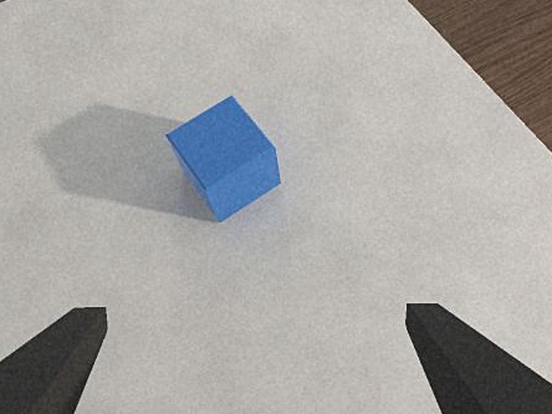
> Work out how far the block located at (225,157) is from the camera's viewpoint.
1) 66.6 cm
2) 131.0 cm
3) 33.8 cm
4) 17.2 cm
3) 33.8 cm
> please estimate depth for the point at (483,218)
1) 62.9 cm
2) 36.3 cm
2) 36.3 cm
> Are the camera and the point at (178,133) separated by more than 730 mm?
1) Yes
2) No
2) No
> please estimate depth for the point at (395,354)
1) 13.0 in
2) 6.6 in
1) 13.0 in
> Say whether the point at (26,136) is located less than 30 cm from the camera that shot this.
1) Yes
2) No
2) No
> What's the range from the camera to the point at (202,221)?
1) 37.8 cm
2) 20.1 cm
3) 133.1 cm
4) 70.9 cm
1) 37.8 cm
